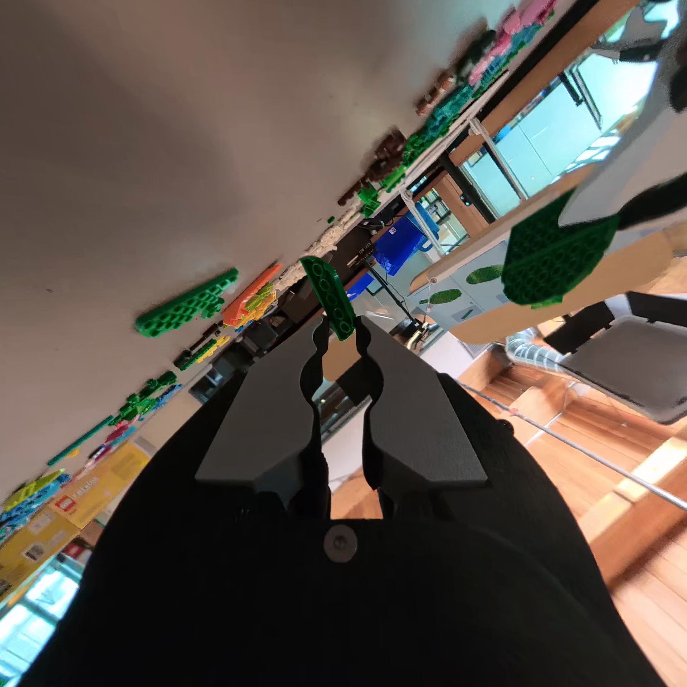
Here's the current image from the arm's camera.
I'd like the distance from the camera to the surface at column 637, row 157. Answer in cm. Reply in plain English. Looks like 10.4 cm.
Check whether the distance from the camera to the slim curved green plate seen at column 329, row 297 exceeds 7 cm. Write 1 for yes and 0 for no. 1
Estimate the distance between the camera and the surface at column 523, row 273. Answer in cm. Reply in plain English. Maybe 16.7 cm.
Determine whether the surface at column 656, row 623 or the surface at column 551, row 281 is closer to the camera. Reply in plain English. The surface at column 551, row 281 is closest.
What is the distance between the surface at column 657, row 12 and the long green plate seen at column 186, row 305, measured point to point? Answer in cm. Reply in plain English. They're about 72.7 cm apart.
The long green plate seen at column 186, row 305 vs the surface at column 657, row 12, which is nearer the lens? Reply in plain English. The long green plate seen at column 186, row 305 is nearer the lens.
Could you tell me how far apart the surface at column 656, row 623 and the slim curved green plate seen at column 329, row 297 really are? Answer in cm. Reply in plain English. Around 294.1 cm, point to point.
